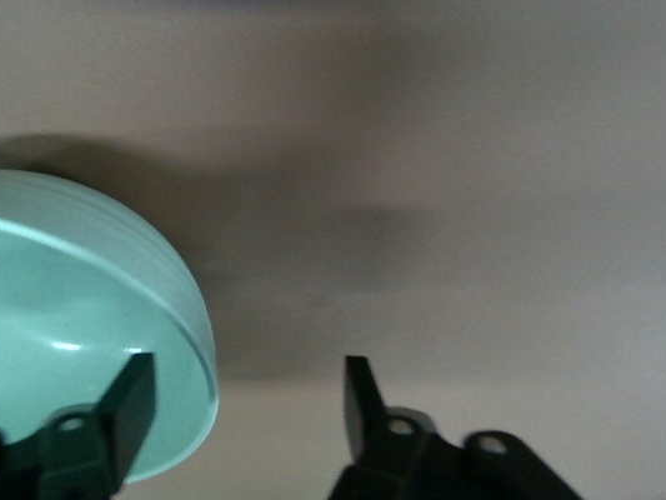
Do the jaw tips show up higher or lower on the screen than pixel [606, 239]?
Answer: lower
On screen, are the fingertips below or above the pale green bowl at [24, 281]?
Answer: below
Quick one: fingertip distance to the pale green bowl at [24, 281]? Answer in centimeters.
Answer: 9.9cm
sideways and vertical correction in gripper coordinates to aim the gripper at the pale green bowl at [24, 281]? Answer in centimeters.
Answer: left 9.1cm; up 2.5cm
